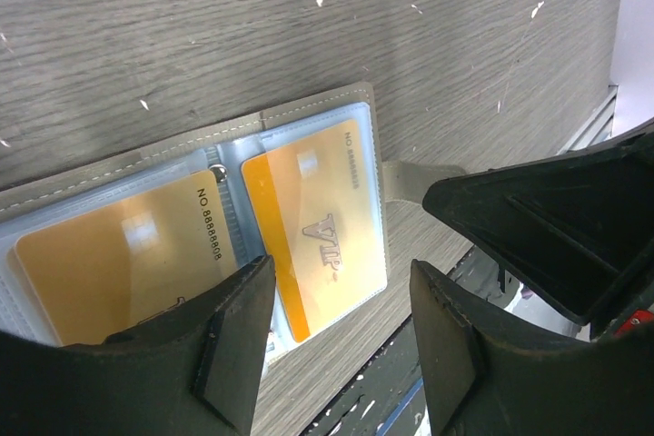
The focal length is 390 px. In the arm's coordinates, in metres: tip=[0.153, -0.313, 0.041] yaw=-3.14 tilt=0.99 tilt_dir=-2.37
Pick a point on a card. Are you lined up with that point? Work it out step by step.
Card: pixel (116, 263)
Where the gripper would land if it went straight down: (302, 254)
Error right in the image ≈ -0.068 m
Error up in the image ≈ 0.013 m, after correcting for the viewing angle (in raw pixels, the point is below the landing spot)
Image right, in the arm's axes = (cos(yaw), sin(yaw)) = (cos(-3.14), sin(-3.14)) = (-1.000, -0.002)
Image up, in the arm's axes = (-sin(yaw), cos(yaw)) = (0.002, -1.000)
Move = error right × image right + error up × image up = -0.068 × (-1.000, -0.002) + 0.013 × (0.002, -1.000) = (0.068, -0.013) m
New position = tip + move = (0.153, -0.313) + (0.068, -0.013) = (0.221, -0.326) m
Length of the move = √(0.068² + (-0.013)²) = 0.069 m
Lined up (within 0.02 m)? 0.069 ≥ 0.02, so no
